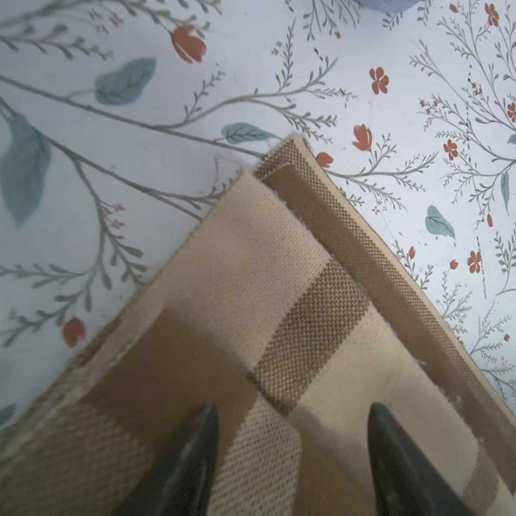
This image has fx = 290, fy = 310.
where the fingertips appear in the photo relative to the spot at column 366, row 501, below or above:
above
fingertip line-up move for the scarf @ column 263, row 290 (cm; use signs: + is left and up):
[1.7, 1.6]
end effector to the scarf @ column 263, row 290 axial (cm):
4.7
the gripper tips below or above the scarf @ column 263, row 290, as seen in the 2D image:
below
